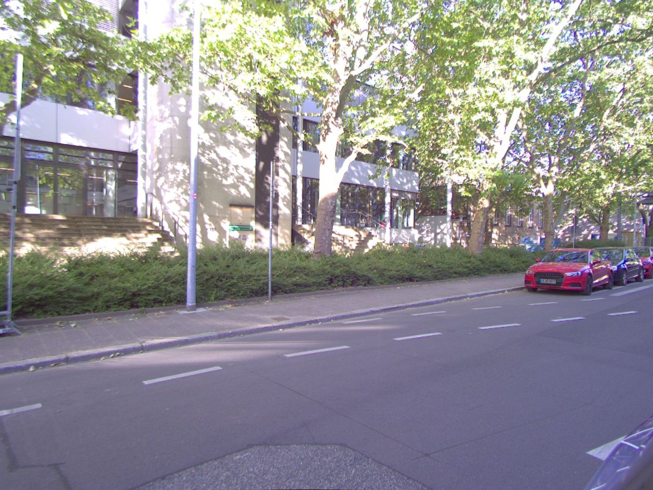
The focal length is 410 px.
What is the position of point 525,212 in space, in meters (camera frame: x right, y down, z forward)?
(23.24, -3.63, 48.57)

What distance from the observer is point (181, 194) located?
16.6 meters

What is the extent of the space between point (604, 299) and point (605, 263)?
312 cm

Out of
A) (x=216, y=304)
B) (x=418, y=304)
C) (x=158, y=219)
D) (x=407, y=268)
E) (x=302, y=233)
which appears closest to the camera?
(x=216, y=304)

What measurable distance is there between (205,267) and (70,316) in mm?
3098

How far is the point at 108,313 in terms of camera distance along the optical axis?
23.9ft

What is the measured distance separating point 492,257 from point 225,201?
1170 cm

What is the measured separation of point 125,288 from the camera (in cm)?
762

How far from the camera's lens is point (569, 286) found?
1261cm

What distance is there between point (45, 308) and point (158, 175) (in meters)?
10.8

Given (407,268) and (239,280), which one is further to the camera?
(407,268)

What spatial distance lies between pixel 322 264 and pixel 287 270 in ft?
3.84

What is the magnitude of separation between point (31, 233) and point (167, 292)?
758 cm

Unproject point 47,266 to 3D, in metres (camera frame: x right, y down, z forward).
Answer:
(-5.20, 0.38, 7.34)

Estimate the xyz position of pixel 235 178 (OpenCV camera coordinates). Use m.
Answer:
(-4.10, -2.86, 17.97)

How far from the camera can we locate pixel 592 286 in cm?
1471

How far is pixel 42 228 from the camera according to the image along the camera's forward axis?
42.4 ft

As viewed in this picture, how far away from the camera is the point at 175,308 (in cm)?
813

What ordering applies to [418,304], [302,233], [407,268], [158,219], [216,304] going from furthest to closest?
[302,233] > [158,219] > [407,268] > [418,304] > [216,304]

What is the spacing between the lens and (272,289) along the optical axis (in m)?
9.92

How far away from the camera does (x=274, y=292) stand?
1000 cm

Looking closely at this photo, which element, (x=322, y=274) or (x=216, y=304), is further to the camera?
(x=322, y=274)

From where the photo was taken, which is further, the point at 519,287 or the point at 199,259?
the point at 519,287
